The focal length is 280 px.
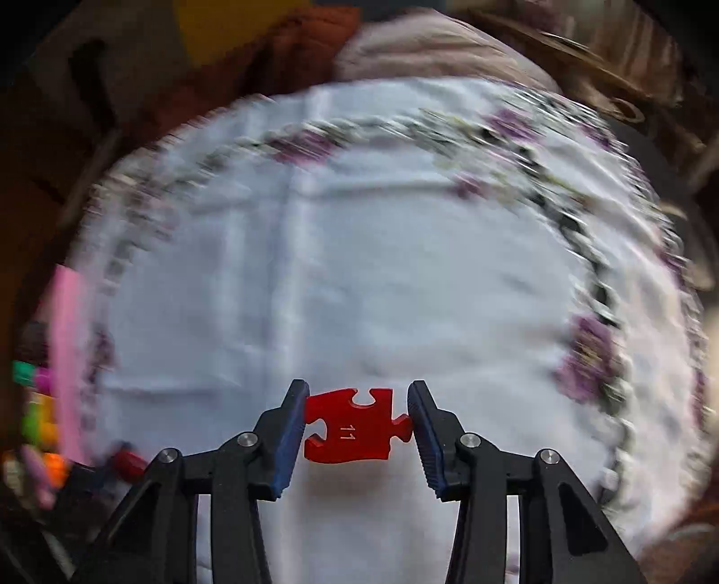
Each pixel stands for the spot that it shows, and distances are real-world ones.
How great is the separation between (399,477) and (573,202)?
24.2 centimetres

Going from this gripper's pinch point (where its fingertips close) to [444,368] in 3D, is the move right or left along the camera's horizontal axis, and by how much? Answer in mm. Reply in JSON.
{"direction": "right", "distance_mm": 46}

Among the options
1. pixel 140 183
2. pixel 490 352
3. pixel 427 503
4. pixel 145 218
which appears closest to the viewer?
pixel 427 503

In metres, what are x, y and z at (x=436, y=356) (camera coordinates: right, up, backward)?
(0.043, -0.023, -0.146)

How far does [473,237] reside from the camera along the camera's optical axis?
16.7 centimetres

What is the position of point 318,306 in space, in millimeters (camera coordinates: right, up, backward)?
(-23, 5, -164)

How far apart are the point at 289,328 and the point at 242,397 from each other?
5.2cm

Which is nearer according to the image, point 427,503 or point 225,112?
point 427,503

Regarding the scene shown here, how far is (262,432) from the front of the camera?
0.08 m

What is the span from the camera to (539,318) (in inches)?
5.60

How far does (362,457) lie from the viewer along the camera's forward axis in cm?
10.4

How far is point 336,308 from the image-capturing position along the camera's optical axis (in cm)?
16.2

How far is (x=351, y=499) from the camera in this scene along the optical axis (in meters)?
0.12

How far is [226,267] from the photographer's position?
0.603ft

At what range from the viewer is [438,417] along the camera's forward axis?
3.53 inches

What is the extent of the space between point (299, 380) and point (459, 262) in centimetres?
11.7

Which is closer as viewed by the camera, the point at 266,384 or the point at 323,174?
the point at 266,384

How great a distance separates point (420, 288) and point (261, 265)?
107 millimetres

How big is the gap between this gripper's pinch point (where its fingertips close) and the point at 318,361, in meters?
0.04

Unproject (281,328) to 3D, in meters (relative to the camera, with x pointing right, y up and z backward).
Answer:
(-0.046, -0.009, -0.162)

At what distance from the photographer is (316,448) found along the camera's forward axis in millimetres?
102

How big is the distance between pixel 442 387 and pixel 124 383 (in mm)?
240

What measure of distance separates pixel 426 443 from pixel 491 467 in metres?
0.03

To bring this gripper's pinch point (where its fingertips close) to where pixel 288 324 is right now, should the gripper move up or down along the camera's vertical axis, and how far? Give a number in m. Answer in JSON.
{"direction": "up", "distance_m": 0.030}

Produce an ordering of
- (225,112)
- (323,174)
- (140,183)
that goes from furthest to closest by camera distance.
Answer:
(225,112) > (140,183) > (323,174)

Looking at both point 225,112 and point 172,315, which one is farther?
point 225,112

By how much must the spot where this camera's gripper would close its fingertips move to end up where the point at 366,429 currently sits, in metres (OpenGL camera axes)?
(0.002, -0.010, 0.024)
